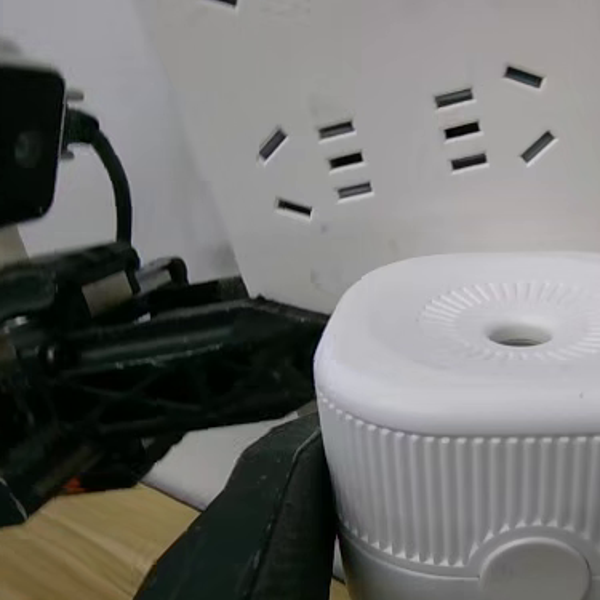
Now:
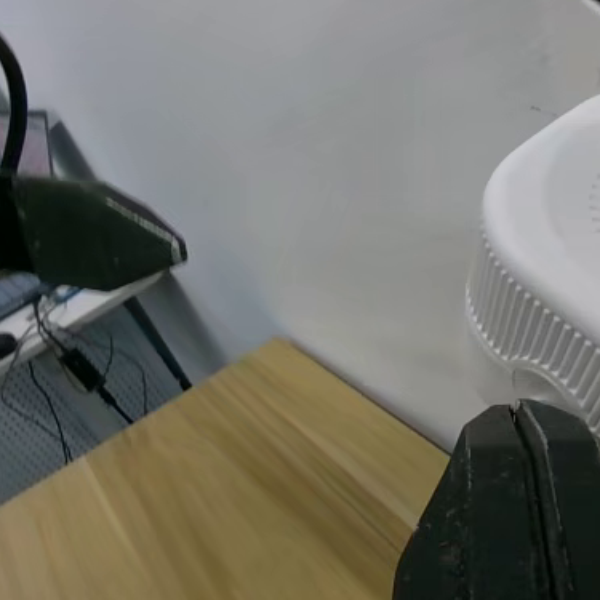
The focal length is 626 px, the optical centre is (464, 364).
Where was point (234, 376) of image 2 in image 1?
hidden
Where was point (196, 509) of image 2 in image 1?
out of view
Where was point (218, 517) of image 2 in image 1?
out of view
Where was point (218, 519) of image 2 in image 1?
out of view
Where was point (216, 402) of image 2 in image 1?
hidden
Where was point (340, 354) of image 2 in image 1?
hidden
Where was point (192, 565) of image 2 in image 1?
out of view
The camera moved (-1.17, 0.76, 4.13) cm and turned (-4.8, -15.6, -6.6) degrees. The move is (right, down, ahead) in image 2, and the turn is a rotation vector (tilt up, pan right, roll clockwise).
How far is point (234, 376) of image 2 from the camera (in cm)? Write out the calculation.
In image 1: hidden, so can't triangulate
Estimated depth ≈ 54.6 cm
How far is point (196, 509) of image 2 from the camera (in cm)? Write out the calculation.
In image 1: out of view, so can't triangulate
Estimated depth ≈ 42.8 cm
